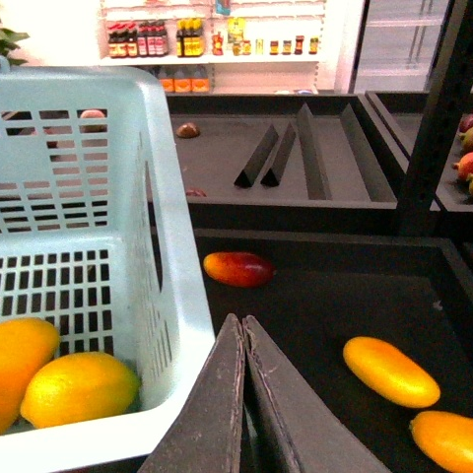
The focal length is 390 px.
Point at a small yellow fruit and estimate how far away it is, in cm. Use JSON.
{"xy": [80, 386], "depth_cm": 29.0}
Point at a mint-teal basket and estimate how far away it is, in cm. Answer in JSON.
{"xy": [21, 206], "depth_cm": 41.1}
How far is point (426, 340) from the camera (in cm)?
60.5
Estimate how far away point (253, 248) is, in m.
0.718
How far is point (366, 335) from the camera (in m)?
0.612
